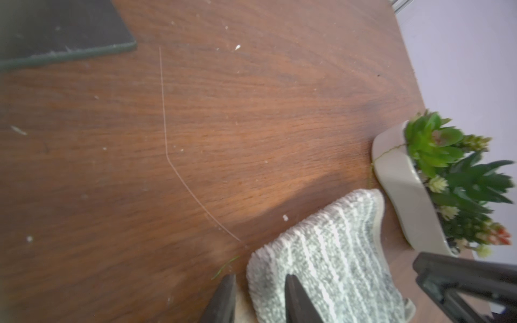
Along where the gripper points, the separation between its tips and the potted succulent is 9.4 cm.
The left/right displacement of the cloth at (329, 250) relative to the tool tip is 5.4 cm right.
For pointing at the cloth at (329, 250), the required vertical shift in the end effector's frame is down.
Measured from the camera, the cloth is 13.7 cm away.
